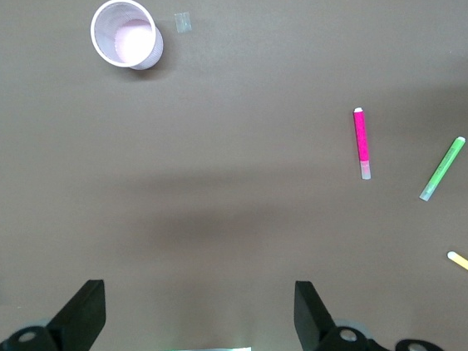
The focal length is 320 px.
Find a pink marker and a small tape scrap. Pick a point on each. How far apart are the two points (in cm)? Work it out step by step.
Pink marker: at (362, 142), depth ≈ 57.5 cm
Small tape scrap: at (183, 21), depth ≈ 53.1 cm
Offset in the image plane ≈ 37.3 cm
Depth offset = 57.5 − 53.1 = 4.4 cm
Distance = √(offset in the image plane² + depth offset²) = √(37.3² + 4.4²) = 37.6 cm
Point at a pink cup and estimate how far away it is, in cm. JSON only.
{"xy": [124, 33], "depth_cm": 53.2}
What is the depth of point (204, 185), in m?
0.593
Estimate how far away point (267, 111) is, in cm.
56.8
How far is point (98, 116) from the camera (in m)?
0.560
